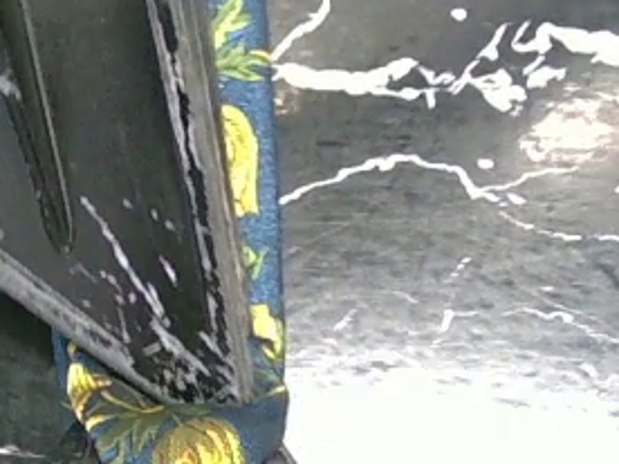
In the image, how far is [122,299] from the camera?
0.403ft

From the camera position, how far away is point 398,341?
0.161m

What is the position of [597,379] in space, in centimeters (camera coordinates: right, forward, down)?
(5.2, 16.3, 2.7)

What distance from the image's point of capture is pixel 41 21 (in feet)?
0.369

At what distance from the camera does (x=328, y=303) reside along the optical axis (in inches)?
6.38

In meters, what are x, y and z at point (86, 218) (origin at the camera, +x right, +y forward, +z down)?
(-0.031, 0.119, -0.002)

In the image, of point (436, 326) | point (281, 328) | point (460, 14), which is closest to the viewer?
point (281, 328)

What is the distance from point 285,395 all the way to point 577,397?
0.188ft

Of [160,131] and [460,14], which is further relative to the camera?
[460,14]

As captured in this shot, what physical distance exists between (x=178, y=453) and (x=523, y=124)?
0.325ft

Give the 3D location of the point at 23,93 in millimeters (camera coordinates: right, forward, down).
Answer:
(-37, 111, -18)

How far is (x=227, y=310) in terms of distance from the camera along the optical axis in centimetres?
12.4

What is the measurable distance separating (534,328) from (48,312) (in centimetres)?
9.0

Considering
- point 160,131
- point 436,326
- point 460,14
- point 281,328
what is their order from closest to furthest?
point 160,131 → point 281,328 → point 436,326 → point 460,14

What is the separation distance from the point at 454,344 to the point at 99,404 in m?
0.068

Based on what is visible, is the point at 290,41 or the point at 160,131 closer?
the point at 160,131

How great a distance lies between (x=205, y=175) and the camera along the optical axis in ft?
0.388

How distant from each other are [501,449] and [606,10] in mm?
91

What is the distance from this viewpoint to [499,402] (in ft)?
0.524

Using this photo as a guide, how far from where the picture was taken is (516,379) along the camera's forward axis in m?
0.161

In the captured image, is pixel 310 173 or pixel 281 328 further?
pixel 310 173

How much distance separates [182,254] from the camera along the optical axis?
12.1cm

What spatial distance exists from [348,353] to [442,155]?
43 mm
